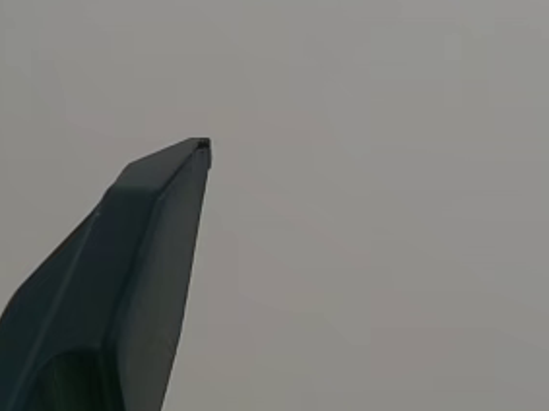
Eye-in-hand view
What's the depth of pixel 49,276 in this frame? 3.6 inches
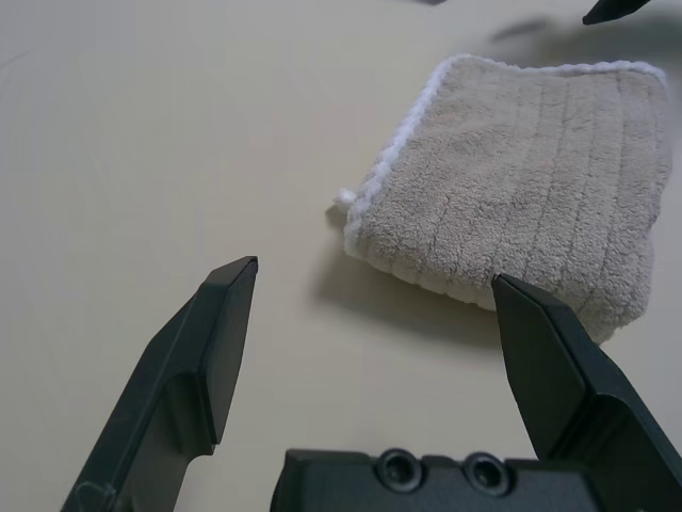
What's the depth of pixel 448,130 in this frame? 8.3 inches
